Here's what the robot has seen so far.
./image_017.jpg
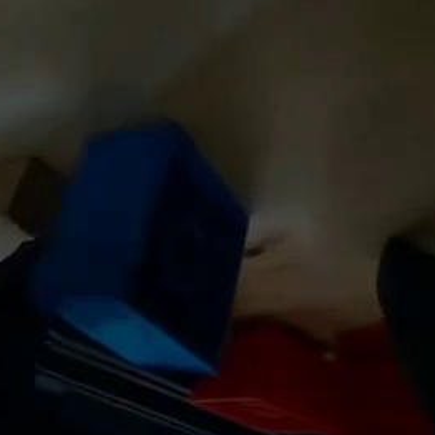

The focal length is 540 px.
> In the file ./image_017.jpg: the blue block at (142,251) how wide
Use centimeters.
3.4 cm or so.
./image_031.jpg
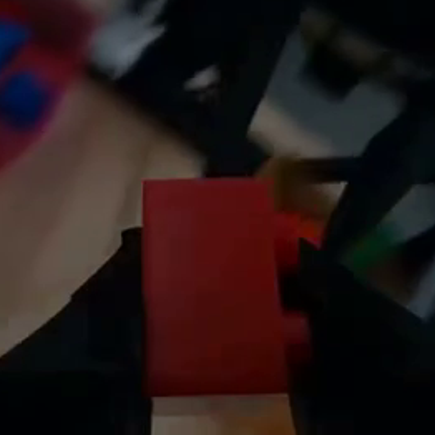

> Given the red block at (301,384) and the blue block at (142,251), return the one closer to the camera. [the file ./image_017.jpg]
It's the blue block.
